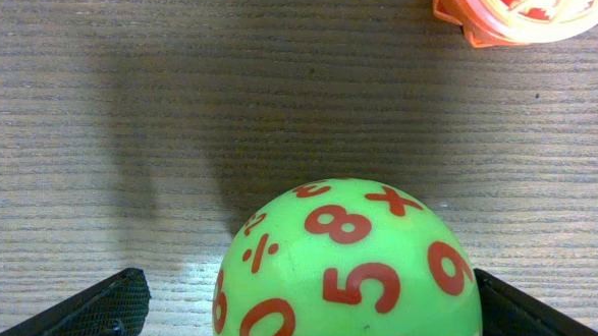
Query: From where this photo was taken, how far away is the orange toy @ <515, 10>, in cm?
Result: Around 8.4 cm
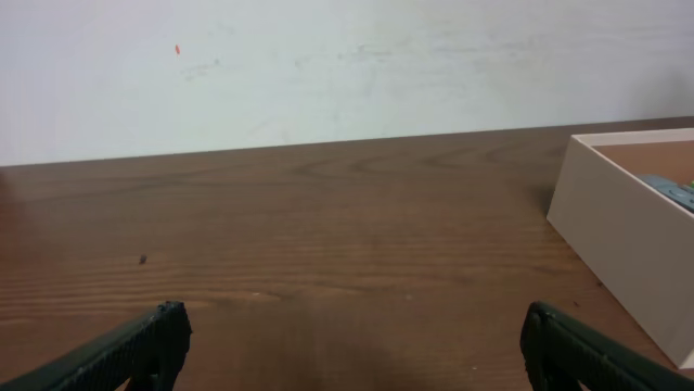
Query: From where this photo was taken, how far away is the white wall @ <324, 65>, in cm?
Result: Around 53.7 cm
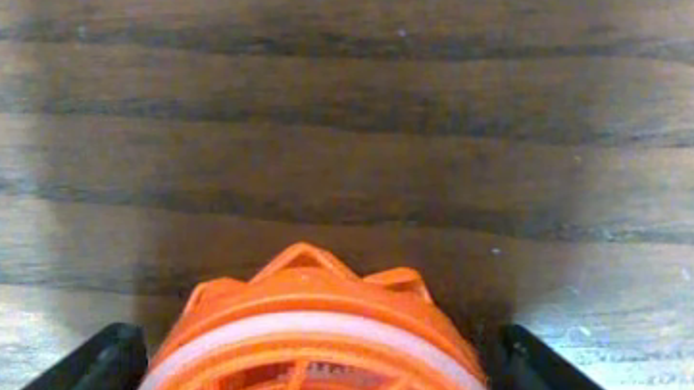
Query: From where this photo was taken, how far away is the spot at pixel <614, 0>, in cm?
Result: Around 8.1 cm
